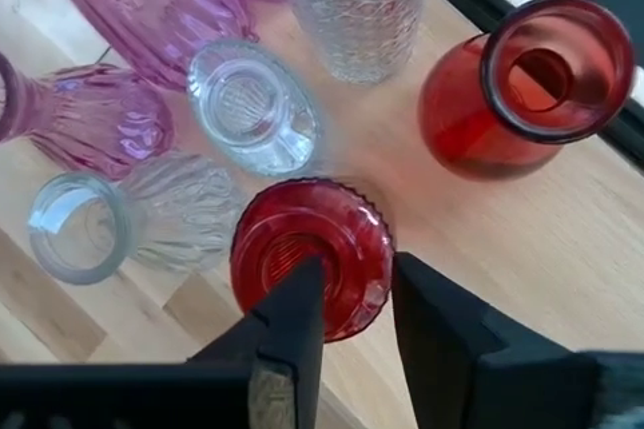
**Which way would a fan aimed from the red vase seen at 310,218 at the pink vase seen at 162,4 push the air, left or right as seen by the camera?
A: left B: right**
A

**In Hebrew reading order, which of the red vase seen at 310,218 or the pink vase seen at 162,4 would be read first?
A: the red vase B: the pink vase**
A

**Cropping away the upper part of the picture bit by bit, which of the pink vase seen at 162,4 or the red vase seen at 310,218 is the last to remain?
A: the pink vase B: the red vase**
B

